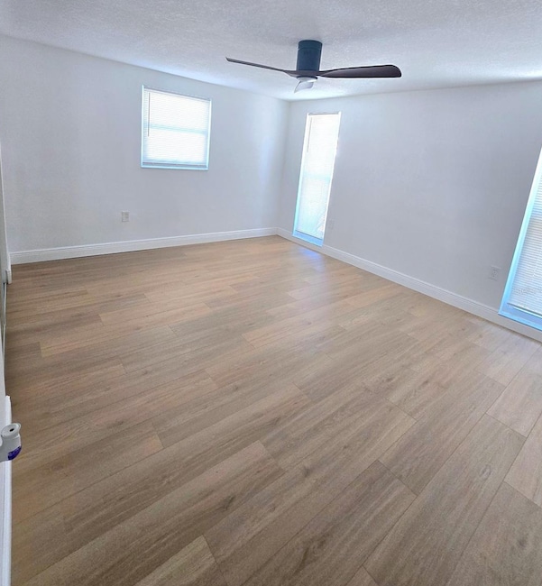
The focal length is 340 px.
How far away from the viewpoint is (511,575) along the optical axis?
1.31 m

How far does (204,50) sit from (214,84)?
61.4 inches

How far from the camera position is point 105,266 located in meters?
3.83

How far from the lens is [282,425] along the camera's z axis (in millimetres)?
1894

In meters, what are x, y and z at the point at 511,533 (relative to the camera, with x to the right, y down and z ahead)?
(1.01, 1.01, 1.47)

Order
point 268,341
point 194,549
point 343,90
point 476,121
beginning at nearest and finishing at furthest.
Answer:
point 194,549
point 268,341
point 476,121
point 343,90

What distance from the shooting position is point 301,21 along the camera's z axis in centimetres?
211

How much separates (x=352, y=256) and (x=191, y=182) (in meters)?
2.43

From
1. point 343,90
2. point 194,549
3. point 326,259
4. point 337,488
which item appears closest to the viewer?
point 194,549

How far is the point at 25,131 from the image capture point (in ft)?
10.9

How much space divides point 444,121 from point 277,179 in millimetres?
2702

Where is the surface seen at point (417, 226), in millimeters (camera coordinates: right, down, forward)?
(1697, -773, 4018)

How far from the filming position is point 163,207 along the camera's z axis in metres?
4.52

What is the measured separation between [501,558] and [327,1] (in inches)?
106

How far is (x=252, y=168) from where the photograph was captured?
5258 millimetres

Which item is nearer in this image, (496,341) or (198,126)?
(496,341)

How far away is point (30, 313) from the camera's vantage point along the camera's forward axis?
2.71 meters

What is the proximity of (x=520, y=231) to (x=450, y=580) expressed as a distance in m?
3.01

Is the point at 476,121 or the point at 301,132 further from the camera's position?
the point at 301,132

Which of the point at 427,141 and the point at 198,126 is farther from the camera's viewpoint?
the point at 198,126

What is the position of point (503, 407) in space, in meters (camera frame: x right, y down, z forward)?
(1.50, 0.73, 2.24)

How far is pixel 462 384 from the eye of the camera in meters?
2.42

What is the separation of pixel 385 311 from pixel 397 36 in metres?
2.24
